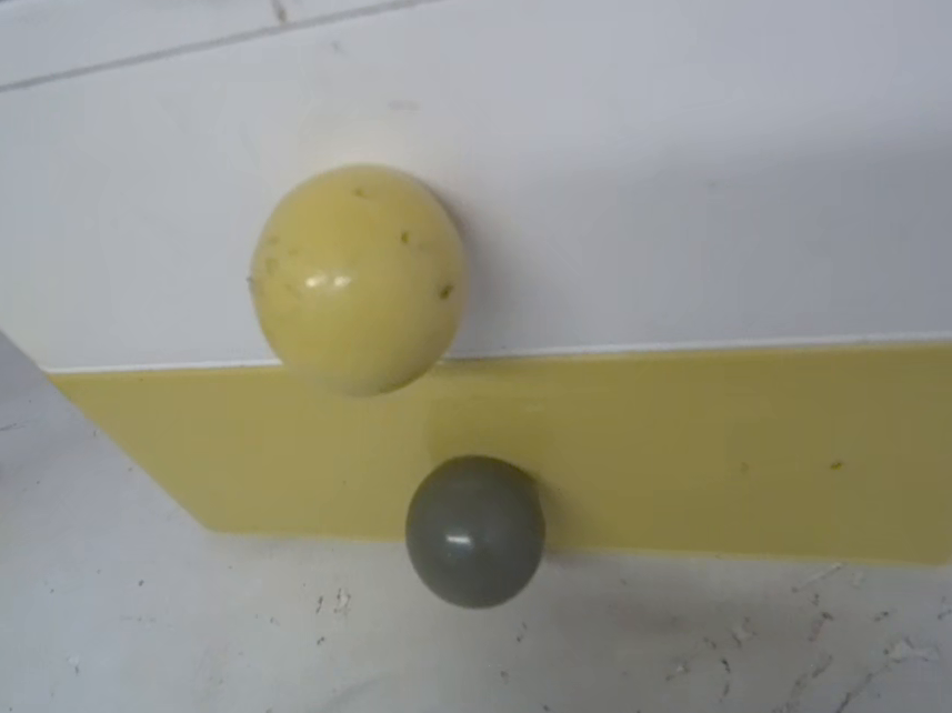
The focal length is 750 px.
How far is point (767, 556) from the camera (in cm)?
17.1
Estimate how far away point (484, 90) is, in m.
0.089
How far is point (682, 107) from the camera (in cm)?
8.7
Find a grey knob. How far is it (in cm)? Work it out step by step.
Pixel: (473, 529)
Edge pixels: (406, 532), (544, 532)
Apparent span = 544 − 406 = 138 px
Real span ≈ 2.7 cm
Depth = focal length × real span ÷ apparent span = 750 × 2.7 ÷ 138 = 14.7 cm
